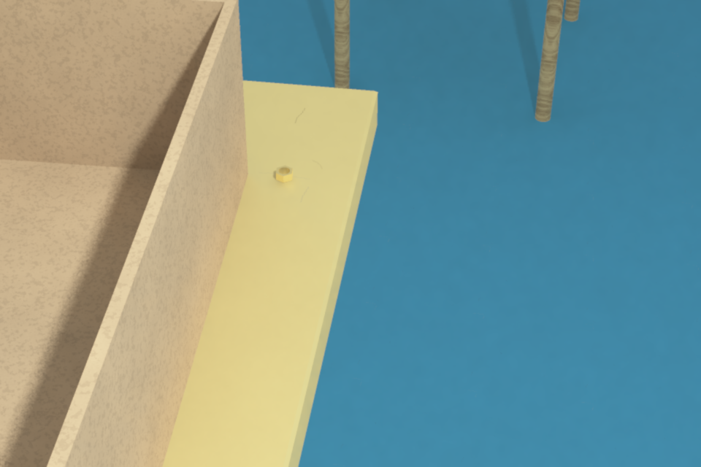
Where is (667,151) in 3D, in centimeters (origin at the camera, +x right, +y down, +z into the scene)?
(55.9, -14.5, 231.7)

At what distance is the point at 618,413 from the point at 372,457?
1.155 ft

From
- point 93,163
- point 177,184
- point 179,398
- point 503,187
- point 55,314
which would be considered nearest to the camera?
point 177,184

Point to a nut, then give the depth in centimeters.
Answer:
(284, 174), 79.5 centimeters

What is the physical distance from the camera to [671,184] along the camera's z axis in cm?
223.9

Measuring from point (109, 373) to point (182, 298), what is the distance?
12.8 cm

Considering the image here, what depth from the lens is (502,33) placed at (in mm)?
2635

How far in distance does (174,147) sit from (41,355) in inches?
5.52

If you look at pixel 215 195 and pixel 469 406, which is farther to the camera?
pixel 469 406

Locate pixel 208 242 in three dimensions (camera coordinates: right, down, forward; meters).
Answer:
(-0.074, 0.005, 0.687)

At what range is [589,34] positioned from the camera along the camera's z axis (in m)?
2.634

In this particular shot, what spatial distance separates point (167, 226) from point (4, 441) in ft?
0.442

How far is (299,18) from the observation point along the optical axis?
2.682 m

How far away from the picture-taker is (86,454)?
0.484 m

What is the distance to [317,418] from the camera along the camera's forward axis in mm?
1814

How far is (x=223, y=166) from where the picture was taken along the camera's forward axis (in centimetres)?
71.2

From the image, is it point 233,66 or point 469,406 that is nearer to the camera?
point 233,66

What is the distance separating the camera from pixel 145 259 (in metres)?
0.553
